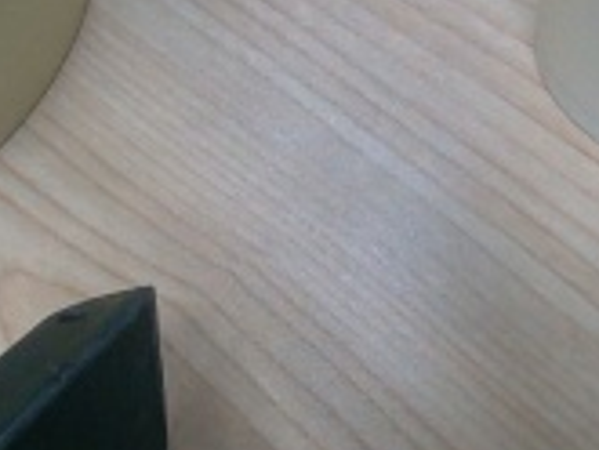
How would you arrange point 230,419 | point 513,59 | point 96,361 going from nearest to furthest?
1. point 96,361
2. point 230,419
3. point 513,59

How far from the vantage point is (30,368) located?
0.247ft

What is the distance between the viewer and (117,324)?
0.083 meters

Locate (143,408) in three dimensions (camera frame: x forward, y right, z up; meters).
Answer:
(0.086, -0.017, -0.020)

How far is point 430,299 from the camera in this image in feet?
0.366

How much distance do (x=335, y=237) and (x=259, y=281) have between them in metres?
0.013

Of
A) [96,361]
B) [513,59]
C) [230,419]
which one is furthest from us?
[513,59]

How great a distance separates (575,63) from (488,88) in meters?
0.016

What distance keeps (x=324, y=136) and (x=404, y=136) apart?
1.3 cm

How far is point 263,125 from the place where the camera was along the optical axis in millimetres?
132

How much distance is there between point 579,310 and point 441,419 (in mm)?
26

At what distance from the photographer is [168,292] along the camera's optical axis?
0.386ft

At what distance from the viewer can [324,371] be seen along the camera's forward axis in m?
0.108

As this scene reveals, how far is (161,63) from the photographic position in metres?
0.142

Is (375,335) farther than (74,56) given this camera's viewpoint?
No

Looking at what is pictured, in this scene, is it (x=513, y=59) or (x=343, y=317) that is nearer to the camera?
(x=343, y=317)

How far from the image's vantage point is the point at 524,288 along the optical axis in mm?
110

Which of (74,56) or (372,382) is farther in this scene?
(74,56)

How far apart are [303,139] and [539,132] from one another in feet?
0.124

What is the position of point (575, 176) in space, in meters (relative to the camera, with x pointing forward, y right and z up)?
(0.120, 0.043, 0.008)

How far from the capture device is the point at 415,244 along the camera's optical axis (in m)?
0.117

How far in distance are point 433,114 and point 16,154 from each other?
0.067 meters

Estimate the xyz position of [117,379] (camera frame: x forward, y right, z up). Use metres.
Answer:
(0.082, -0.018, -0.016)
